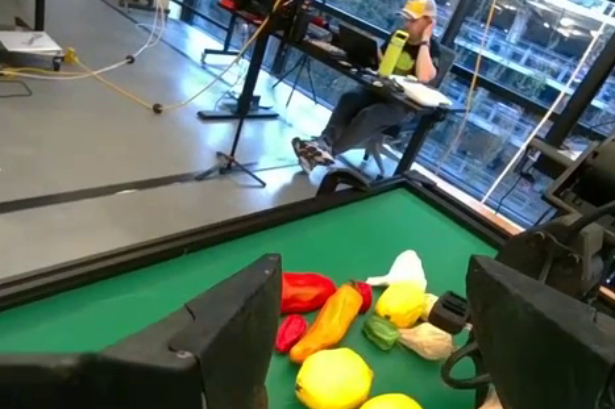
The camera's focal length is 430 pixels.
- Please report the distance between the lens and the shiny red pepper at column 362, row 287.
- 48.5 centimeters
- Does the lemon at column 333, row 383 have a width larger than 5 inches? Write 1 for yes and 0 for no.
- 0
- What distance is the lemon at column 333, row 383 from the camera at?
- 33.5 centimeters
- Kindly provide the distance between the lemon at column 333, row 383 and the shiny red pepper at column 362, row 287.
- 16.0 centimeters
